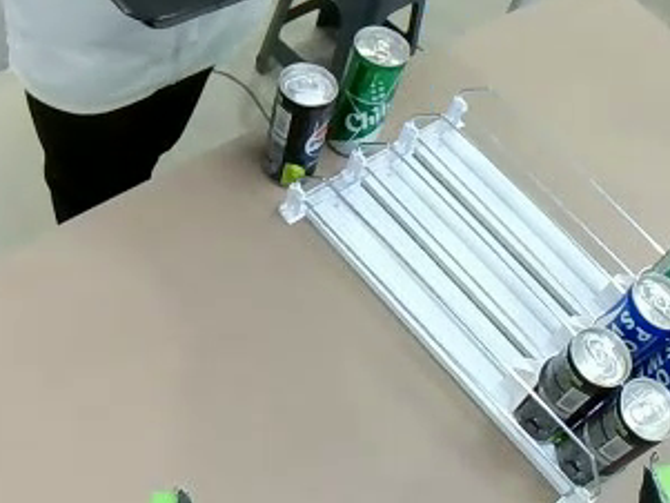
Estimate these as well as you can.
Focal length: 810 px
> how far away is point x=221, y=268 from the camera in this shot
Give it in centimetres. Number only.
69.8
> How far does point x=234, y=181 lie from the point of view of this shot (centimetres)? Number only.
75.1
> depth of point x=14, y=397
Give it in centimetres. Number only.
59.2
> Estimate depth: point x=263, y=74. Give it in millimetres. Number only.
2113
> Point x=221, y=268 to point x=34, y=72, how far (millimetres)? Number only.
424
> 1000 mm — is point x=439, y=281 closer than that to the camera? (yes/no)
yes
